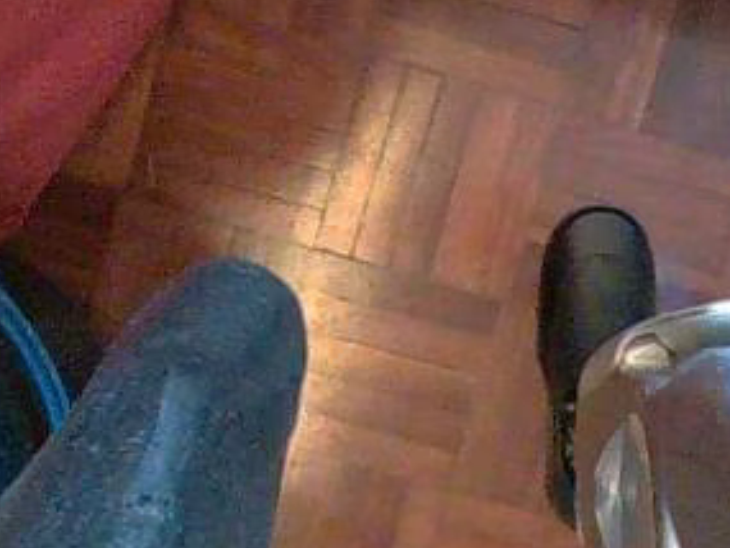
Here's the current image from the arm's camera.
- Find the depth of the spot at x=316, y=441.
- Its depth is about 665 millimeters.
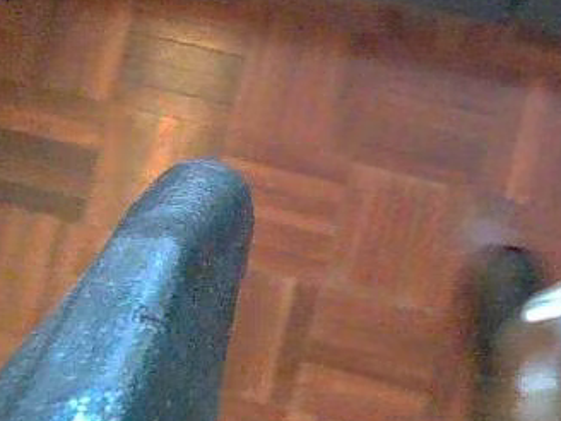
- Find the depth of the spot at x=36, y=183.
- Its depth is about 765 millimeters.
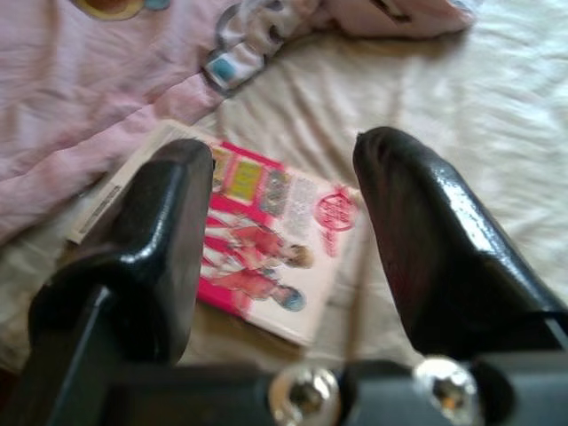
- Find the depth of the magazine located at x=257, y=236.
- Its depth is about 296 millimeters.
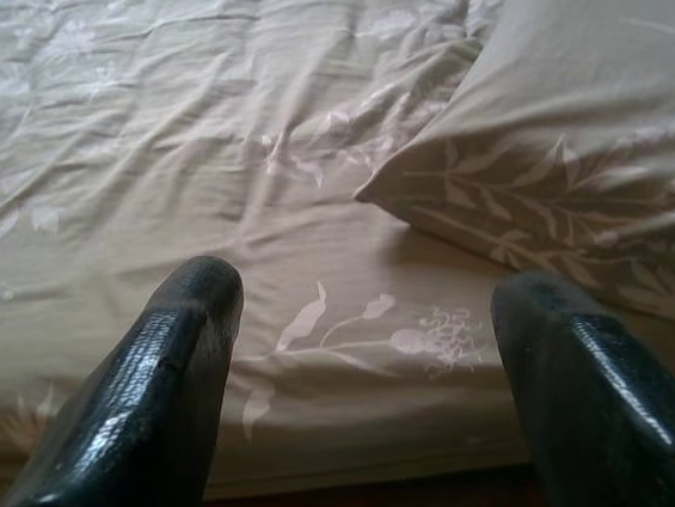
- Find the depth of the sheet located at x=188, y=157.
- Its depth is about 517 millimeters.
